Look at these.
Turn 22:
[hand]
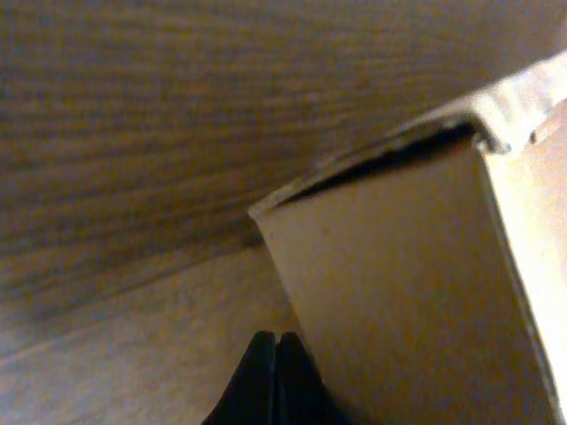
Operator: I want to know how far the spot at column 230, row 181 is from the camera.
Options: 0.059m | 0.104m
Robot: 0.104m
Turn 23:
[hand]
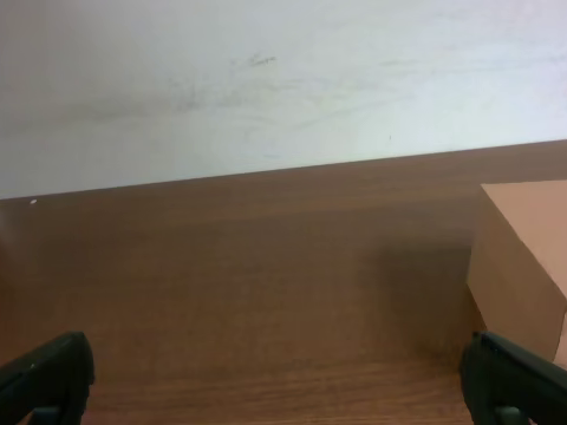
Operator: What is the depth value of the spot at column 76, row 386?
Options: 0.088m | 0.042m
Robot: 0.088m
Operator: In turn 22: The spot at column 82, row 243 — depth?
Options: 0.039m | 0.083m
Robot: 0.083m
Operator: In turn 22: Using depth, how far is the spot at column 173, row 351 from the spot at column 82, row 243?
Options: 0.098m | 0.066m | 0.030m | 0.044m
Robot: 0.044m
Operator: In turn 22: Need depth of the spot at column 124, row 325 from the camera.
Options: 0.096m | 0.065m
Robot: 0.096m
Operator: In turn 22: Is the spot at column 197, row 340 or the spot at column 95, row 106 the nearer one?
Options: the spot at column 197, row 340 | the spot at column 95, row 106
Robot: the spot at column 95, row 106
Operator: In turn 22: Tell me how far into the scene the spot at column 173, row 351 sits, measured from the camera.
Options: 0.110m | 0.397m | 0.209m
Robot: 0.110m
